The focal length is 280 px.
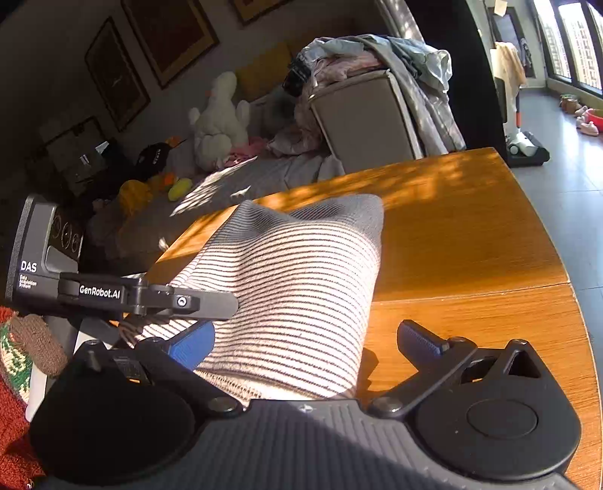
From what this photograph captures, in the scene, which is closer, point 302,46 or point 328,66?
point 328,66

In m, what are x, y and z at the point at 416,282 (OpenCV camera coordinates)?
(0.083, 0.021, 0.196)

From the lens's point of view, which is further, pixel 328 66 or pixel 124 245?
pixel 124 245

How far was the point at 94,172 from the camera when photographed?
2249 millimetres

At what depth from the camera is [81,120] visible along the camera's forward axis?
6.760ft

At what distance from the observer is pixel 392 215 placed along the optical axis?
11.06 inches

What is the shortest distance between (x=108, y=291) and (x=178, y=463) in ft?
0.422

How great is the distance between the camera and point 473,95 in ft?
2.845

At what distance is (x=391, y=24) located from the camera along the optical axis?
2.421ft

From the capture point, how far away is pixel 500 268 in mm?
168

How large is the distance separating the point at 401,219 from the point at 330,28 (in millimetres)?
1446

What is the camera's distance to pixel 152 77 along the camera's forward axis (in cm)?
169.3

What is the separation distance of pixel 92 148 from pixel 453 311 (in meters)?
3.367

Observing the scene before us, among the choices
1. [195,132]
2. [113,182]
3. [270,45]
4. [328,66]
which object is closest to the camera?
[328,66]

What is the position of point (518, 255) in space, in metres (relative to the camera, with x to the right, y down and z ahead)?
(0.162, 0.001, 0.167)

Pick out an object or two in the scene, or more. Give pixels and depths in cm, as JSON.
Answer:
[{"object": "grey upholstered chair", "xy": [361, 121], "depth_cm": 69.1}, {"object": "white plush toy", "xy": [218, 121], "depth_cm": 141.7}]

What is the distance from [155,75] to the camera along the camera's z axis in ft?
5.476

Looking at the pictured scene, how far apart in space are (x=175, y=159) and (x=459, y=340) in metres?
2.196
